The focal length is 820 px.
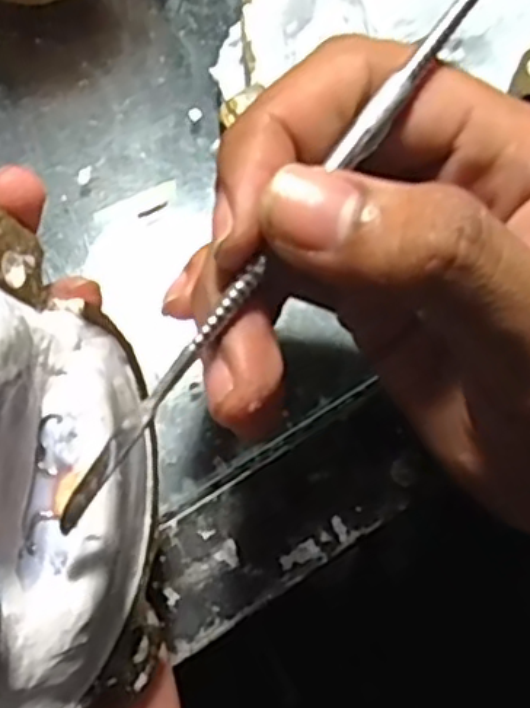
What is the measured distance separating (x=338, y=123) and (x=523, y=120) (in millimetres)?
36

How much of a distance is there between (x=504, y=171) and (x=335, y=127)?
0.111 ft

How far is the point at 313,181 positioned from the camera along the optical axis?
0.141 meters

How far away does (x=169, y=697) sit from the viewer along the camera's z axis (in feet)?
0.621

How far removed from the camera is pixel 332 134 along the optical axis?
0.152 metres

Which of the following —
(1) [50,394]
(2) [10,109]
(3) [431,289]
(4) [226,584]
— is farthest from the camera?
(2) [10,109]

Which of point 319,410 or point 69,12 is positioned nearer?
point 319,410

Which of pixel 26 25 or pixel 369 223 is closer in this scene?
pixel 369 223

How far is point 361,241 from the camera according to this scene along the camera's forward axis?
13.6 centimetres

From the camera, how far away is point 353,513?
0.749 ft

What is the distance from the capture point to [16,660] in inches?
5.42

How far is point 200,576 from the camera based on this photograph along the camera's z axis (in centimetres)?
22.0

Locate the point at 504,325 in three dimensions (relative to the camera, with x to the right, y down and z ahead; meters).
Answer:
(0.039, -0.005, 0.136)

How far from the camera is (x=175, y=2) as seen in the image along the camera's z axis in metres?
0.283

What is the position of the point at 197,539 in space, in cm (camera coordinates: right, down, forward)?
(-1.8, 5.0, 22.3)

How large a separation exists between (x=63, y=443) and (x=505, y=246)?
0.295 feet

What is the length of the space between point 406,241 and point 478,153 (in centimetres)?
3.7

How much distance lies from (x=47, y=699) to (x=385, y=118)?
12.1 cm

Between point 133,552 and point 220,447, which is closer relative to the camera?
point 133,552

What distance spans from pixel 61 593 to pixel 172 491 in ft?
0.267

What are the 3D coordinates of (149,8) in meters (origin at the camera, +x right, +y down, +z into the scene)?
(-0.040, -0.119, 0.282)

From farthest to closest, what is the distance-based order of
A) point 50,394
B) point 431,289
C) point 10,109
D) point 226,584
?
point 10,109, point 226,584, point 50,394, point 431,289

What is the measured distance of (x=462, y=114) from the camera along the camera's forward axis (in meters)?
0.156
